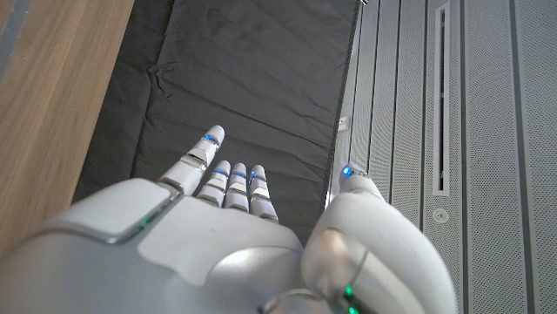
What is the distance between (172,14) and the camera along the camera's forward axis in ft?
1.900

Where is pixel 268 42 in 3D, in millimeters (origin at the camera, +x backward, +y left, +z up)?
(-751, 24, 429)

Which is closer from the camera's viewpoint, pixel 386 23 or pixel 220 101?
pixel 220 101

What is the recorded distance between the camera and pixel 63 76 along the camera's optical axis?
0.919 ft

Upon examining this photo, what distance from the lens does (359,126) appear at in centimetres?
166.0

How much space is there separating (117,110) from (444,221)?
1.546m

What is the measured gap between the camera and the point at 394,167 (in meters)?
1.359

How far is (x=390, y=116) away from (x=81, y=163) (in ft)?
5.447

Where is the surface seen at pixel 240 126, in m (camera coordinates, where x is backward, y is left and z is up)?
(-0.703, 0.124, 0.120)

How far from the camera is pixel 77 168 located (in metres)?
0.378

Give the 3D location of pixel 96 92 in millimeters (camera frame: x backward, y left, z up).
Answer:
(-380, 352, 127)

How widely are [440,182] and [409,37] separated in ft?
3.175

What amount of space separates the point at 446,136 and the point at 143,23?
150.1 centimetres

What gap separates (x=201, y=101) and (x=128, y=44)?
0.219m

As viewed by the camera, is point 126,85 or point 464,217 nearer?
point 126,85

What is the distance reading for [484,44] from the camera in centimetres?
102.5

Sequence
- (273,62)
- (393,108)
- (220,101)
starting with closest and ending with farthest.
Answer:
1. (220,101)
2. (273,62)
3. (393,108)

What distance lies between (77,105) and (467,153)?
5.047 ft

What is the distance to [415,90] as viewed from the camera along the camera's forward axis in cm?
130.5

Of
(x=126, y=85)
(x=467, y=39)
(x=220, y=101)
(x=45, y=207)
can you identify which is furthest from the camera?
(x=467, y=39)

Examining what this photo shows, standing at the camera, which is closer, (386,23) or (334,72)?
(334,72)

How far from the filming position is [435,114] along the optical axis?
118.5cm

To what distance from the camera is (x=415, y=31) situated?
135.3 centimetres
